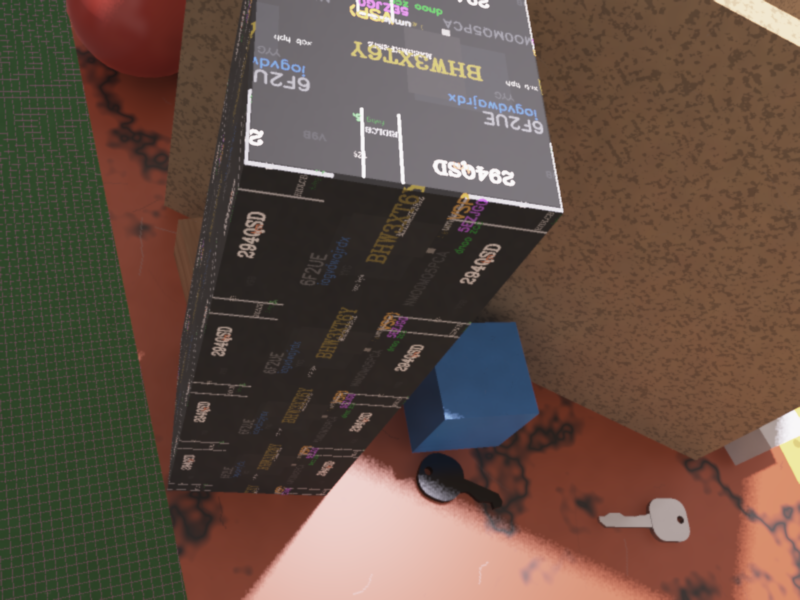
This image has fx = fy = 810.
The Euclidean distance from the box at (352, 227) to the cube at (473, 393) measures 7.5 inches.
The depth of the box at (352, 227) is 6.7 inches.
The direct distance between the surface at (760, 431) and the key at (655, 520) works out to 2.8 inches.
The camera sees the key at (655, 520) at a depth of 15.5 inches.
